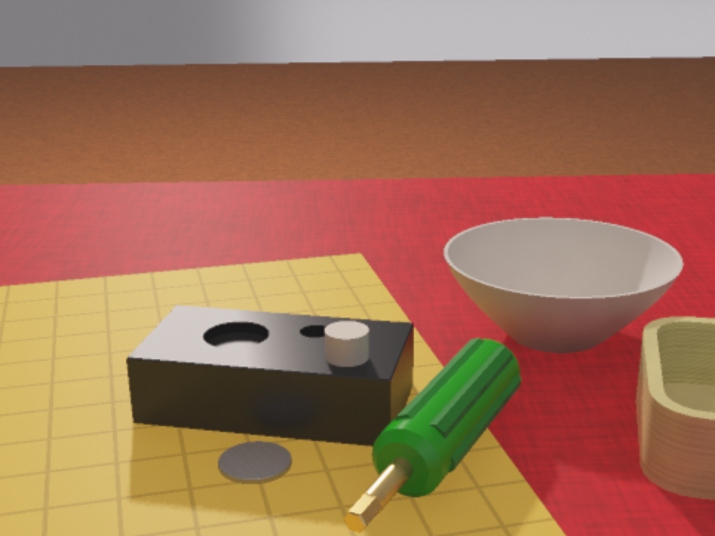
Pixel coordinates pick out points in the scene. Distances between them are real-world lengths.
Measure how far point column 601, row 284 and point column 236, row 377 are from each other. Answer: 0.175 m.
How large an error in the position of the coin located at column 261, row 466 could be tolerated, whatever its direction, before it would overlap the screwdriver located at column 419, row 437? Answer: 0.030 m.
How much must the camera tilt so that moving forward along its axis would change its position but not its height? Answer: 21°.
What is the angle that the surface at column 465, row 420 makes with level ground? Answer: 68°.
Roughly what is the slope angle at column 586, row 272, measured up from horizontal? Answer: 49°.
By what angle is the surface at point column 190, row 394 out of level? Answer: 90°.
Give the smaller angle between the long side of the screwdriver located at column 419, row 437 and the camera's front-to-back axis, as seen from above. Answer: 27°.
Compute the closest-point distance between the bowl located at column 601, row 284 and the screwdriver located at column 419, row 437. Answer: 0.023 m.
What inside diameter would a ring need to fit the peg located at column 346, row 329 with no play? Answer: 0.014 m.
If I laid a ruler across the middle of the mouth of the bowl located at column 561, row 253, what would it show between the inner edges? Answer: 0.089 m.
